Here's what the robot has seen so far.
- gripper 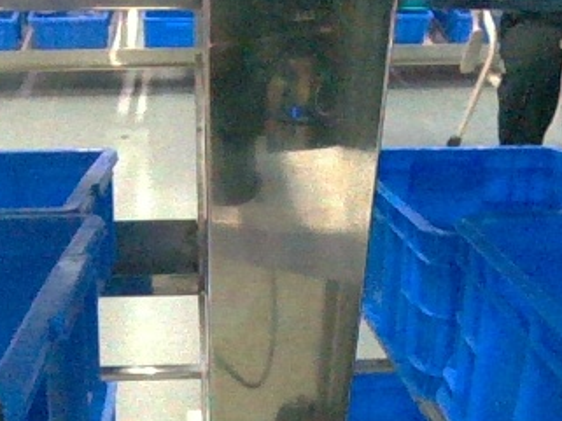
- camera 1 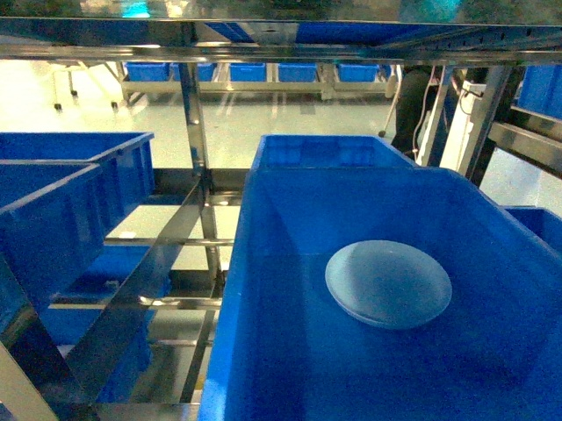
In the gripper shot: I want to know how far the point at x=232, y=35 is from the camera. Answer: Approximately 140 mm
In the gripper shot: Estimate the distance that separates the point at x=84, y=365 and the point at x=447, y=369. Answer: Approximately 301 mm
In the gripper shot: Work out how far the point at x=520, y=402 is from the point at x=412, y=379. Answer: Approximately 206 mm
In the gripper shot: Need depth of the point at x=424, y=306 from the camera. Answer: Approximately 626 mm
